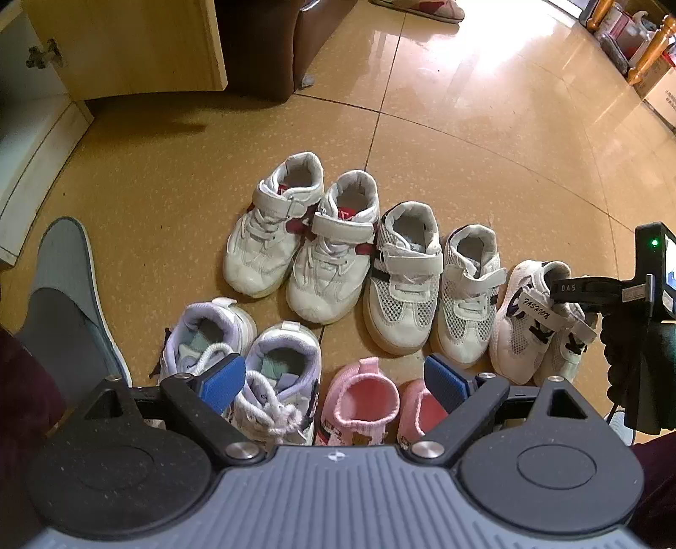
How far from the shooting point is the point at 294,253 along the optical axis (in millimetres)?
318

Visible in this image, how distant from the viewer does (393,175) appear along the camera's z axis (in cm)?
39.3

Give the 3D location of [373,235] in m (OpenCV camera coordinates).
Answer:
(0.039, -0.048, 0.323)

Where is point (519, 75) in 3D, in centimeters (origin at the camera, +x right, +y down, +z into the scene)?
(43.9, -49.2, 54.3)

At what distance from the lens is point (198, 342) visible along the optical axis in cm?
26.2

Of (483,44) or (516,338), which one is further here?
(483,44)

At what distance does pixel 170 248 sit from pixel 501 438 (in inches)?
14.32

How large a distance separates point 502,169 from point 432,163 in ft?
0.42

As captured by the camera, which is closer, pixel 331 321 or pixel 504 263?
pixel 331 321

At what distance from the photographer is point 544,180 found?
0.43 m

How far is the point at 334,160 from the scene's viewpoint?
1.282ft

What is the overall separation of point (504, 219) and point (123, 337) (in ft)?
1.66

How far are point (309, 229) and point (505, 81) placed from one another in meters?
0.59

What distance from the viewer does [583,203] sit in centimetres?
43.3

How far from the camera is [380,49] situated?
1.624 ft

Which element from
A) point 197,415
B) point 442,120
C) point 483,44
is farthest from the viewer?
point 483,44

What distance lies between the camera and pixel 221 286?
1.068 ft
